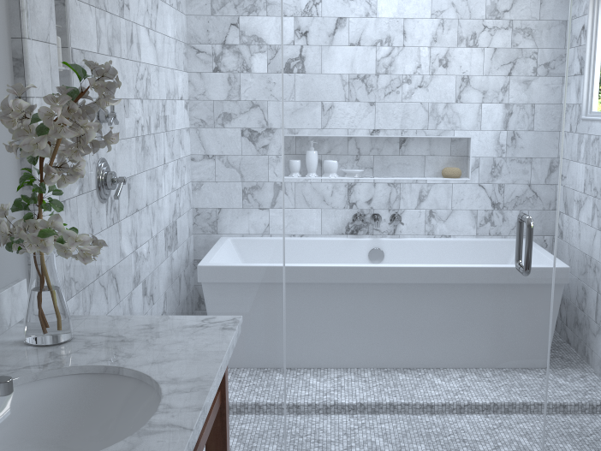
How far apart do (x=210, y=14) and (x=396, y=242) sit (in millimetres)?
2706

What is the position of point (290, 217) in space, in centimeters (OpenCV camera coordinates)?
(-8, -6, 630)

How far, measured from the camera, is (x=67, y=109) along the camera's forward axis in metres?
1.80

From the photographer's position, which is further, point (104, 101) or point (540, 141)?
point (540, 141)

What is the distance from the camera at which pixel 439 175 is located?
6.37 meters

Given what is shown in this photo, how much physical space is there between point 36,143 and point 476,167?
16.2ft

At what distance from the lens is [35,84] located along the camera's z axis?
5.17 meters

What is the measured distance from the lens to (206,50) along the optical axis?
6869 millimetres

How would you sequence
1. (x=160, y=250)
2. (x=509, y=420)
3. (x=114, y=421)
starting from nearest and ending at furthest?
(x=114, y=421) < (x=509, y=420) < (x=160, y=250)

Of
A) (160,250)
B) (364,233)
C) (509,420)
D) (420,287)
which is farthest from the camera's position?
(364,233)

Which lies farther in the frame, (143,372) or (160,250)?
(160,250)

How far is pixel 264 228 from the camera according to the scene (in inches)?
249

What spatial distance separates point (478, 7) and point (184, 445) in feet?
19.9

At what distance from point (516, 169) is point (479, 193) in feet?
1.33

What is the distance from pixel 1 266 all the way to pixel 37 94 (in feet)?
10.8

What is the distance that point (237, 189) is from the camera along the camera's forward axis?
6.46m

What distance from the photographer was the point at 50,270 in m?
1.97

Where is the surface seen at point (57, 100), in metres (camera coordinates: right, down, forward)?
(-0.55, -0.28, 1.78)

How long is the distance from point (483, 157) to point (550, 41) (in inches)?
50.6

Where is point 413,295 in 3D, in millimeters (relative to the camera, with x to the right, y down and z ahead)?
(794, 495, 5305)

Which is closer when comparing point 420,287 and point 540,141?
point 420,287

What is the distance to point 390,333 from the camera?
17.3 ft

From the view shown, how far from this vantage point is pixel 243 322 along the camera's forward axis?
5.50m
